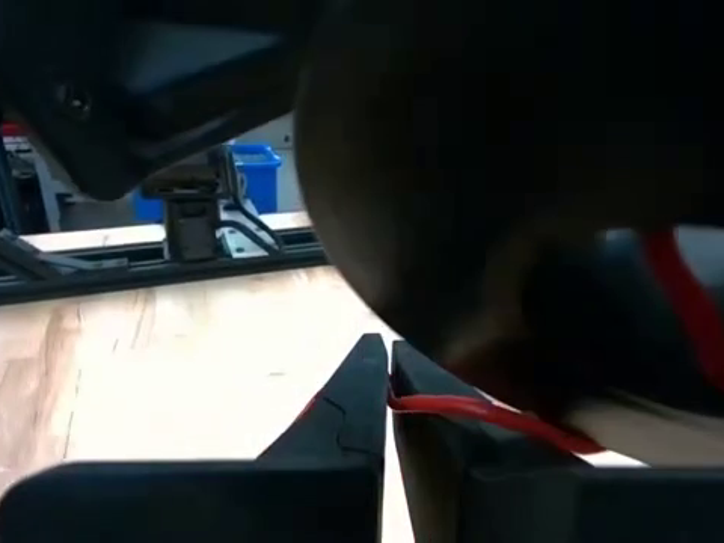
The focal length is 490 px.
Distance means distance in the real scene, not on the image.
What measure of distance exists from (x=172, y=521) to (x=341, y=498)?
0.013m

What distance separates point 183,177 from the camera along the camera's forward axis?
0.442 metres

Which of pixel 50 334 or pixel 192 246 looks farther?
pixel 192 246

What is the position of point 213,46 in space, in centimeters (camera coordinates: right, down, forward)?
(-2.0, -3.0, 6.4)

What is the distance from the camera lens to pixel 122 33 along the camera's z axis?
0.067 metres

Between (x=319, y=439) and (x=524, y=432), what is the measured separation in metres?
0.028

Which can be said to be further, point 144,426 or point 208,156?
point 208,156

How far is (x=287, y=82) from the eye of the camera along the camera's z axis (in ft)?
0.208

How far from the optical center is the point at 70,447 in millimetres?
282

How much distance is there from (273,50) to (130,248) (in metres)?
0.487

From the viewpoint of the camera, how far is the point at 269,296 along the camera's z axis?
0.464 m

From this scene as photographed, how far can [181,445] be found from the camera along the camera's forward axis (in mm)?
288

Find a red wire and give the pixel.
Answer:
(463, 411)

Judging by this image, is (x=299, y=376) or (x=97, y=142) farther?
(x=299, y=376)

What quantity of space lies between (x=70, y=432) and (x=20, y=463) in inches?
1.19

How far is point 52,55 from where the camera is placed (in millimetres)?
61

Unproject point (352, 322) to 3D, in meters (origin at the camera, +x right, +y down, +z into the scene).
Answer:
(-0.009, 0.044, 0.428)

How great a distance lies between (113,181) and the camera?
0.074 m
